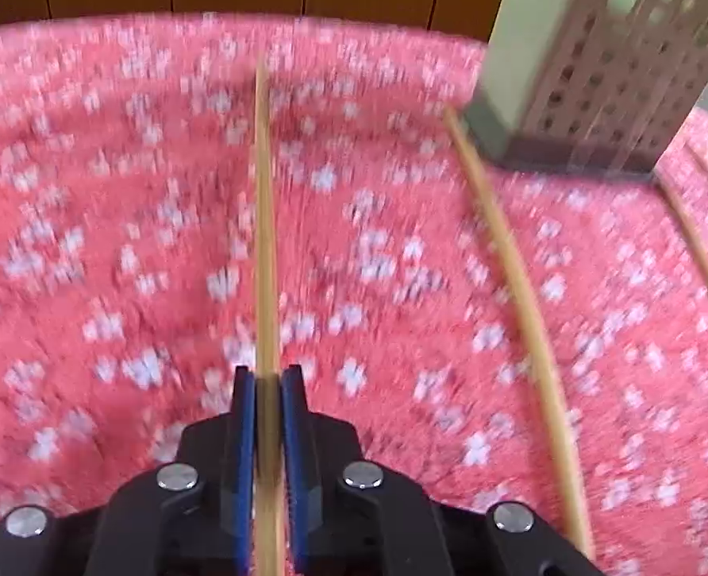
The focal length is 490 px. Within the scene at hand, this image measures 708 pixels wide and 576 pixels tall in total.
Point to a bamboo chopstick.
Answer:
[264, 236]

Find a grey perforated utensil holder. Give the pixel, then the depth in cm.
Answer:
(600, 49), 18.4 cm

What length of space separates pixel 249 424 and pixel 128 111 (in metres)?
0.185

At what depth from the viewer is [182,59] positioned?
247 mm

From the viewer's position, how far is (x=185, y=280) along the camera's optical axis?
16.0cm

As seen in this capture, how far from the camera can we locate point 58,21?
3.562 feet

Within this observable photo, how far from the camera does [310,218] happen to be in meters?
0.189

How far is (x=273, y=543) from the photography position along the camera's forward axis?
0.339 ft

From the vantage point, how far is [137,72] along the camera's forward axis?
0.234 metres

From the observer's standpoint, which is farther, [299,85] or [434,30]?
[434,30]

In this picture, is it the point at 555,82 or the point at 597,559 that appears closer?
the point at 597,559

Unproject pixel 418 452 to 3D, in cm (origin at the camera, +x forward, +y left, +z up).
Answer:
(14.1, -2.1, -4.9)

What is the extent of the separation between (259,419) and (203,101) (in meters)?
0.174

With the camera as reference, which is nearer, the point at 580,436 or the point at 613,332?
the point at 580,436

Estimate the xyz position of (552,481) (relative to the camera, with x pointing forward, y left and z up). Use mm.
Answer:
(141, -67, -62)

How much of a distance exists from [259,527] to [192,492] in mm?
40

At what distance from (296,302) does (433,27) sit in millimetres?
1423

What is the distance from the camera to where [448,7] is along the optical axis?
1.270m

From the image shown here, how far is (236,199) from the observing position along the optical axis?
187 mm
